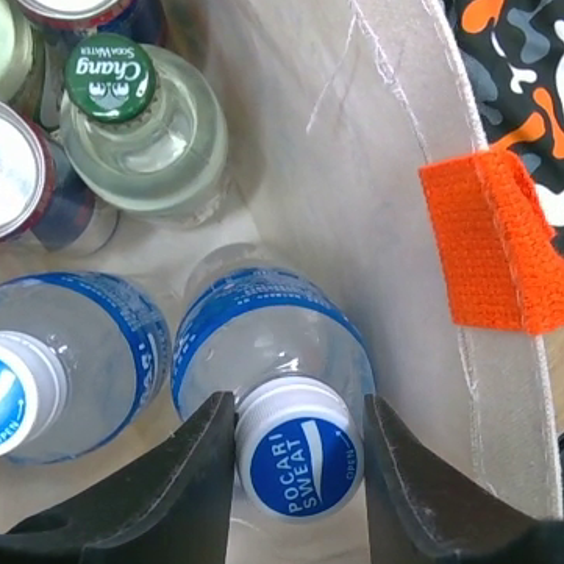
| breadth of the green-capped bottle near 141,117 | 6 centimetres |
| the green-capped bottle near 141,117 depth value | 19 centimetres |
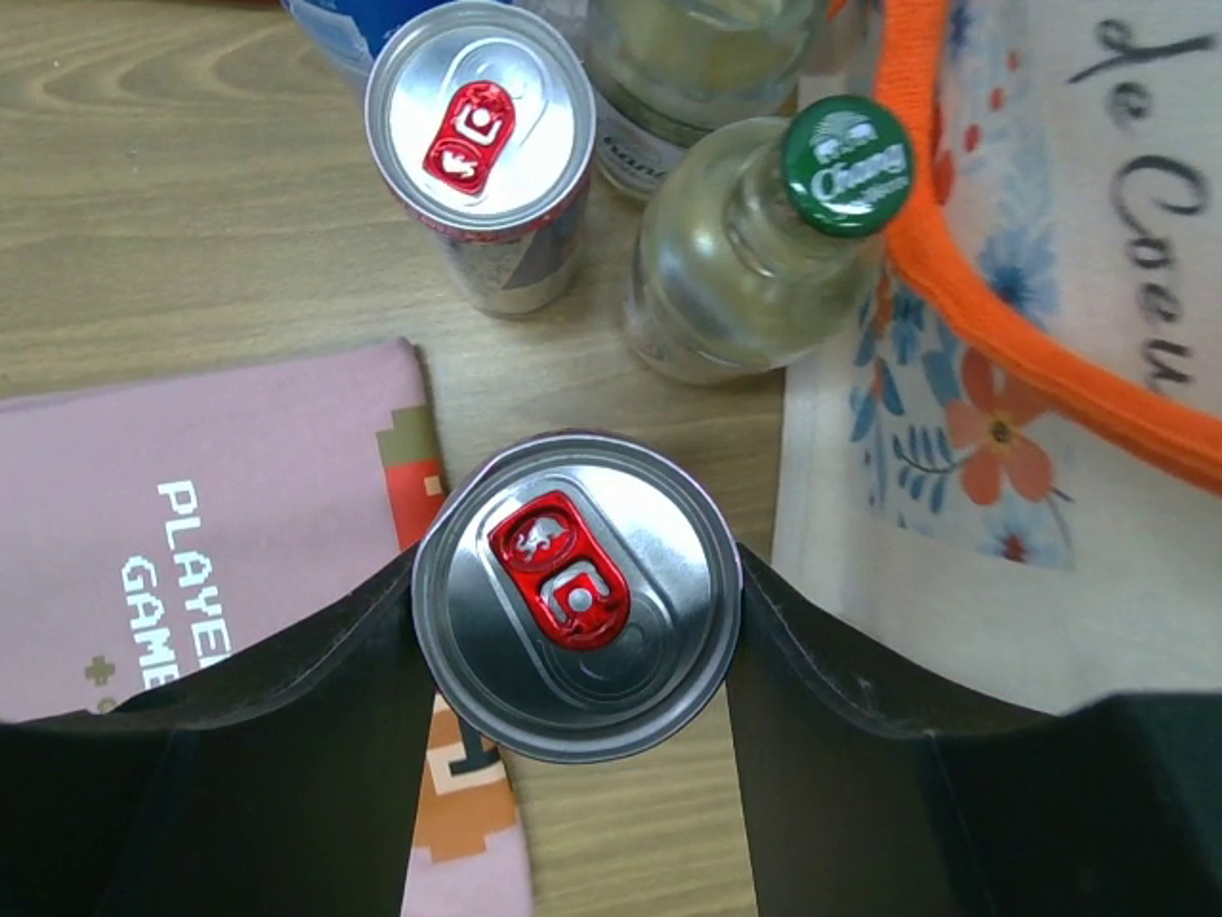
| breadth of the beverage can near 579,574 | 5 centimetres |
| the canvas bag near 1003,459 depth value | 18 centimetres |
